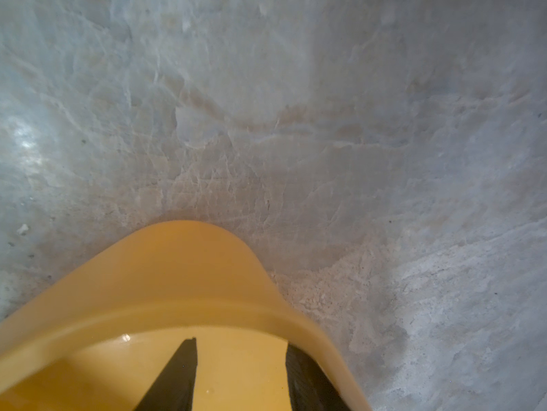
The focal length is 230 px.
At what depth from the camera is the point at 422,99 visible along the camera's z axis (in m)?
0.12

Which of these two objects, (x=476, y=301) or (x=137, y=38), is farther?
(x=476, y=301)

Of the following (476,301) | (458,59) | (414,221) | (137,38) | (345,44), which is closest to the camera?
(137,38)

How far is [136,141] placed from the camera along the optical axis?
85 millimetres

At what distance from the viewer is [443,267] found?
0.579ft

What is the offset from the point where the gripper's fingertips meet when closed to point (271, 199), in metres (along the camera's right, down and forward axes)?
(0.012, -0.059, 0.023)

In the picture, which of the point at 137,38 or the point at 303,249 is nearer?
the point at 137,38

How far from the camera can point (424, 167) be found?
13.8cm

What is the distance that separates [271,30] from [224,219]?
0.240ft

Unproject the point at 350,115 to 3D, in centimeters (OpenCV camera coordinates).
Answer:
(3.4, -3.8, 11.3)

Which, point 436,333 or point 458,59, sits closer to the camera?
point 458,59

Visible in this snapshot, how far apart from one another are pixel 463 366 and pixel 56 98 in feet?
1.18

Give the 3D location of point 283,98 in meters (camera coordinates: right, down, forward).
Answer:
(0.003, -0.041, 0.100)

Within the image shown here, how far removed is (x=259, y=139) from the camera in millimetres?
102

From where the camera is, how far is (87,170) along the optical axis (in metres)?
0.08

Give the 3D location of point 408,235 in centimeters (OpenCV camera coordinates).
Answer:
(8.1, 1.8, 15.3)

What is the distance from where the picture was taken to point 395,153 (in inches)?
5.06

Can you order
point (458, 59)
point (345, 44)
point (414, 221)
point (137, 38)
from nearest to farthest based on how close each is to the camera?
point (137, 38)
point (345, 44)
point (458, 59)
point (414, 221)

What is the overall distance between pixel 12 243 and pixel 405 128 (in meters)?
0.18

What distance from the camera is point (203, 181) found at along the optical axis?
99 millimetres

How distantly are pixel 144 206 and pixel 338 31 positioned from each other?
0.341 ft

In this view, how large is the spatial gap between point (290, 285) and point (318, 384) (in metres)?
0.07

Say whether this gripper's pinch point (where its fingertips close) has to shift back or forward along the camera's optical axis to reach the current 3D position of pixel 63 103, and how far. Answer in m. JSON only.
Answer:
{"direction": "back", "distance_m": 0.017}

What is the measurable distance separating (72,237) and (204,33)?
9.3cm

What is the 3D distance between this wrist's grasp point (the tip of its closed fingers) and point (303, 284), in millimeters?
59

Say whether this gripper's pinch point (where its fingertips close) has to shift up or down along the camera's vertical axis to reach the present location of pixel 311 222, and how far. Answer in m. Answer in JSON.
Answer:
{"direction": "up", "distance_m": 0.047}

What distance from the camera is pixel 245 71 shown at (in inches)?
3.59
